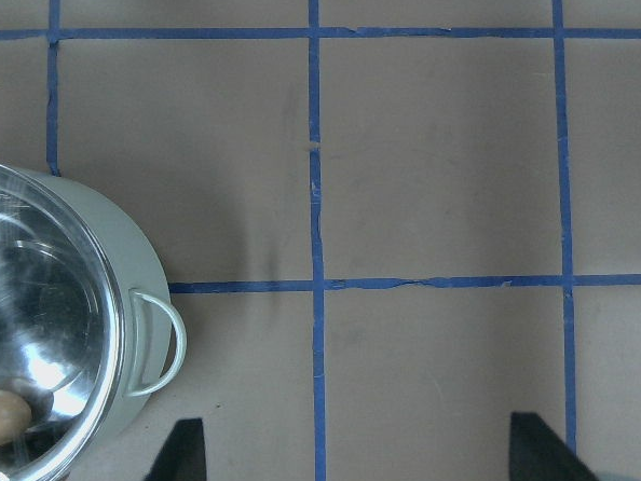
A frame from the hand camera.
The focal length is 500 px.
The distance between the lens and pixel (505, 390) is 46.9 centimetres.
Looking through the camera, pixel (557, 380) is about 47.1 centimetres away.
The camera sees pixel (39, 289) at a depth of 41.2 centimetres.
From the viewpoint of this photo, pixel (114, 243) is 35.4 centimetres away.
